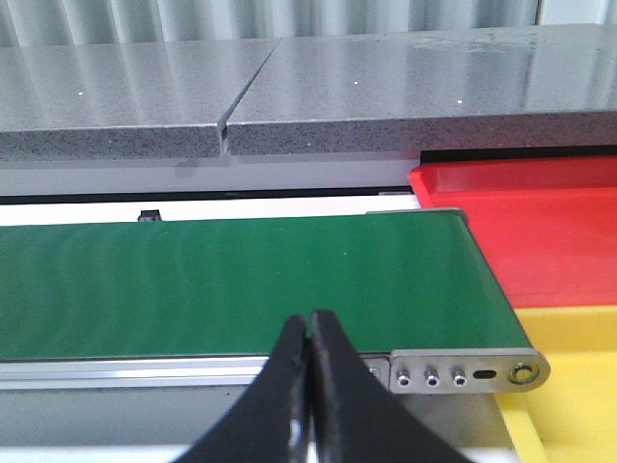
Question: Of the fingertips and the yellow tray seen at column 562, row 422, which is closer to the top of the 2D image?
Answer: the fingertips

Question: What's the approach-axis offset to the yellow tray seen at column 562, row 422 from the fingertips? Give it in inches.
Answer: 5.1 in

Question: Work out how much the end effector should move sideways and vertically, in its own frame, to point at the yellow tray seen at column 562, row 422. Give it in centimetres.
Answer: 15.0 cm right, then 14.2 cm down

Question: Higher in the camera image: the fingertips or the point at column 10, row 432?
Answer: the fingertips

